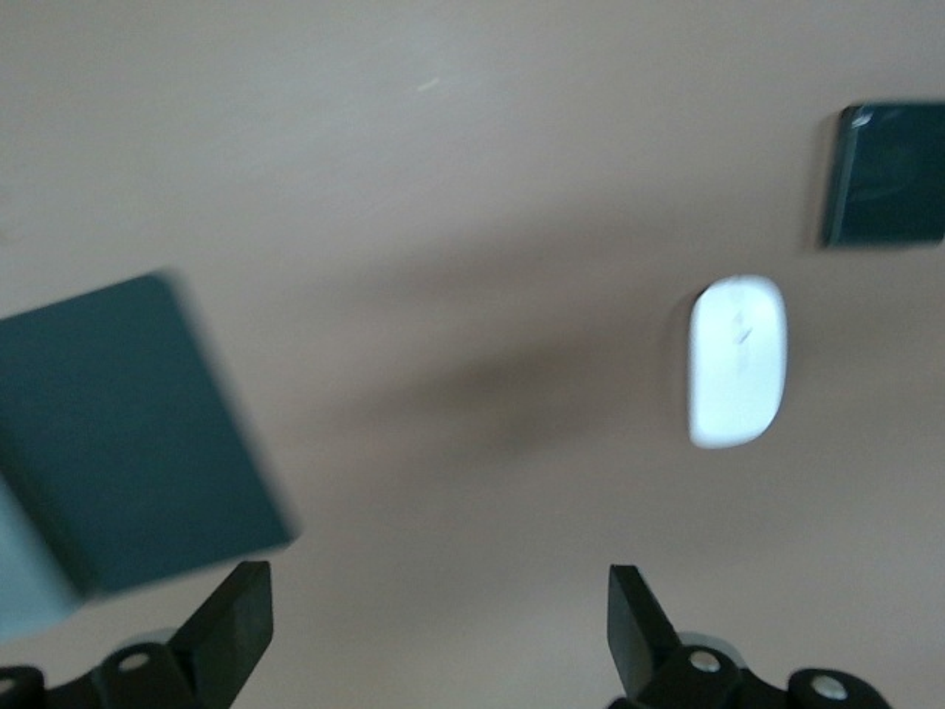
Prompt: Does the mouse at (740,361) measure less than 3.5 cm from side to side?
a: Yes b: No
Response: b

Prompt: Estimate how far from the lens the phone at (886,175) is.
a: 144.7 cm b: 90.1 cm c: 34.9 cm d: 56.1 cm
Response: c

